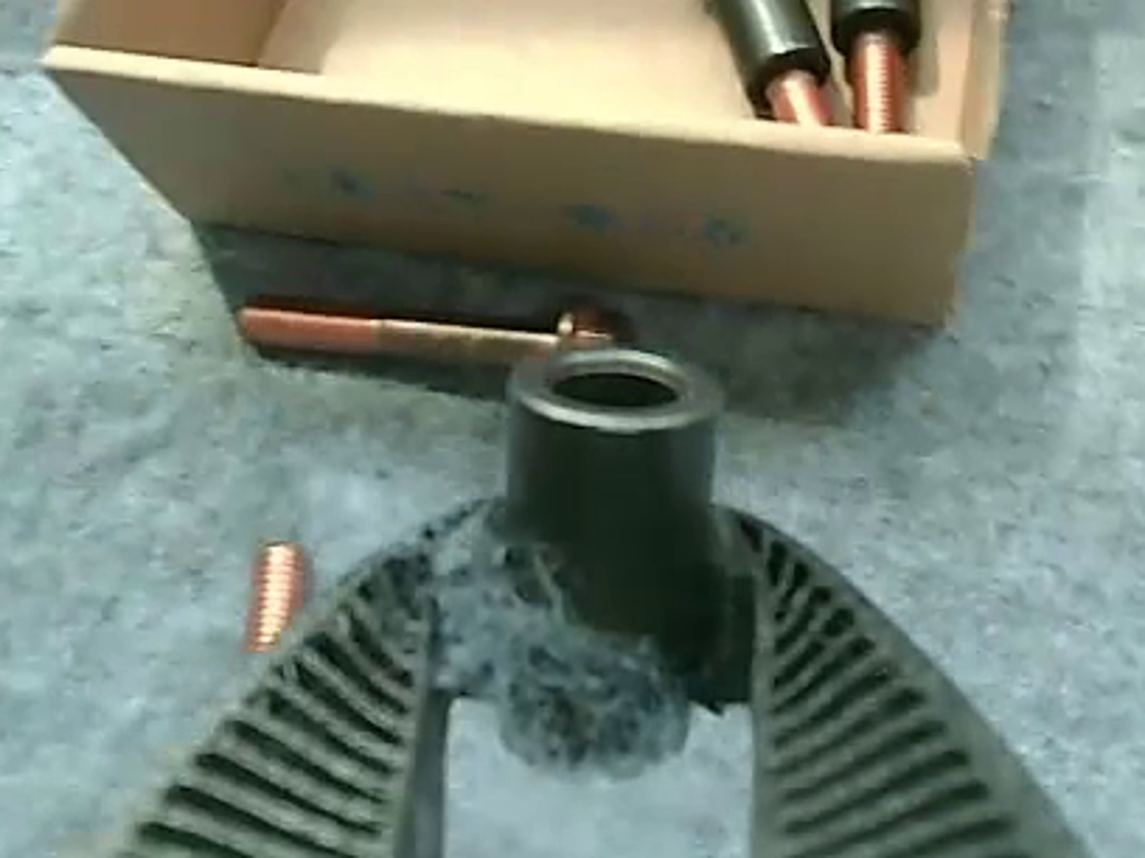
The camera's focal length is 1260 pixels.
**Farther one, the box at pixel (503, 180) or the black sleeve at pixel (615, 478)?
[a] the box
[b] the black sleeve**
a

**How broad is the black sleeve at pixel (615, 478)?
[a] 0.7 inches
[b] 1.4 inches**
a

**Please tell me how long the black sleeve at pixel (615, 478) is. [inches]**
1.0 inches

